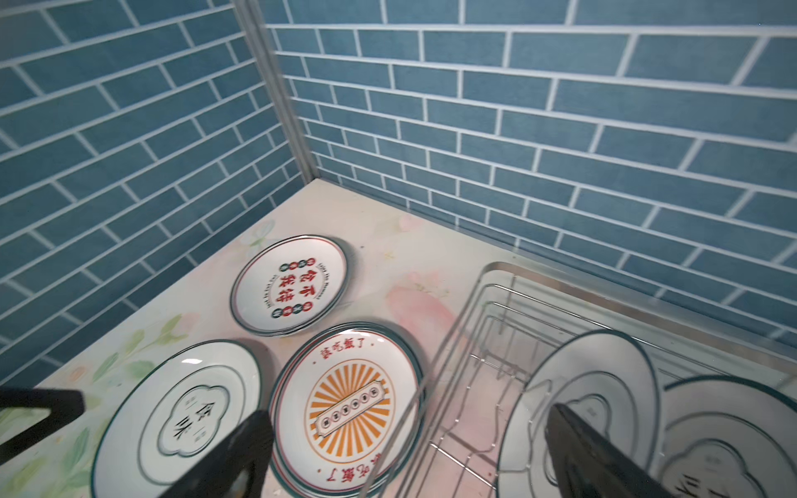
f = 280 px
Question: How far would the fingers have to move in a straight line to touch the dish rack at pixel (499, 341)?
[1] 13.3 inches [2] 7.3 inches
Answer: 1

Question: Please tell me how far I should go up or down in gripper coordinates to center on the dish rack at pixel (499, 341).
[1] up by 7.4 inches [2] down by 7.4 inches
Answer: 2

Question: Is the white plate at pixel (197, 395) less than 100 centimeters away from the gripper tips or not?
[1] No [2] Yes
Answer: 2

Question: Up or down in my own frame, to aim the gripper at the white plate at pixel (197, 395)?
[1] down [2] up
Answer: 1

